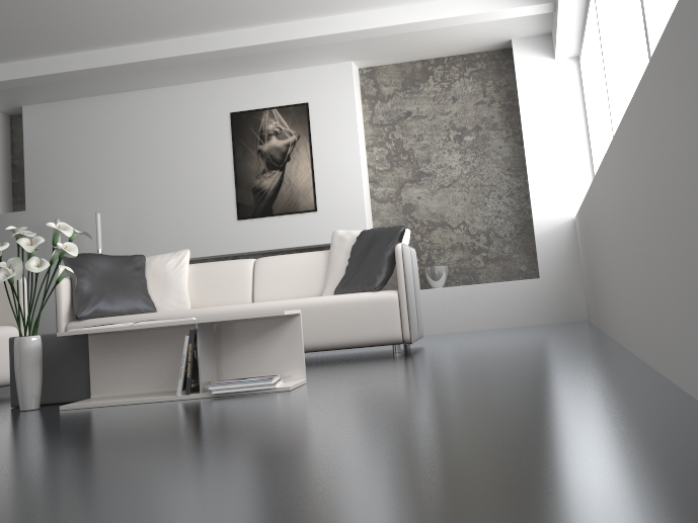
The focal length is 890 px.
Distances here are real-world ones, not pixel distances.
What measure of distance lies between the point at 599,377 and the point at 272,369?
1517 millimetres

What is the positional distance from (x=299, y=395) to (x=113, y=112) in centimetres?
574

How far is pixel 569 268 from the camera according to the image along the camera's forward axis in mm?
7517

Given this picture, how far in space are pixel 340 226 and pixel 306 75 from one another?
142cm

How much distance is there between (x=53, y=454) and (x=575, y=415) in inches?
53.4

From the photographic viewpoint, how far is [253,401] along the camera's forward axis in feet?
11.0

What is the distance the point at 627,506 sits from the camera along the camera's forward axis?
127 centimetres

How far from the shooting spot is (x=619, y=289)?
4.05 meters

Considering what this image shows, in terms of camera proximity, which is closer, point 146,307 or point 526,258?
point 146,307

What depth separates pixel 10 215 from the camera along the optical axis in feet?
28.3

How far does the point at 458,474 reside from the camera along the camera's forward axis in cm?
162

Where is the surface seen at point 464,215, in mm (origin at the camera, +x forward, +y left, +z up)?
(8000, -1041, 412)

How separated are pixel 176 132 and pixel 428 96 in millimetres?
2359

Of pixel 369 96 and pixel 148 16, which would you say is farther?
pixel 369 96

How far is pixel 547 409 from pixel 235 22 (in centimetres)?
501

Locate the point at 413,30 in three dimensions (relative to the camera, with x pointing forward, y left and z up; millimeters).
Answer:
(6724, -498, 1778)

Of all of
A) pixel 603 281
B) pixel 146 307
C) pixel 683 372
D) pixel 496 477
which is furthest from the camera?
pixel 146 307

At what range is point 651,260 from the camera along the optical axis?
2747 mm

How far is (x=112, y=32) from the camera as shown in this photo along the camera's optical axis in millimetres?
6657

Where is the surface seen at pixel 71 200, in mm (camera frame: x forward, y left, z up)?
(8506, 2603, 581)

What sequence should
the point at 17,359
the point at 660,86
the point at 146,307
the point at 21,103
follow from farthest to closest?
the point at 21,103, the point at 146,307, the point at 17,359, the point at 660,86

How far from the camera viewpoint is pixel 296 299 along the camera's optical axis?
5.55 meters

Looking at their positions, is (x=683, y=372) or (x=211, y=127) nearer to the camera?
(x=683, y=372)
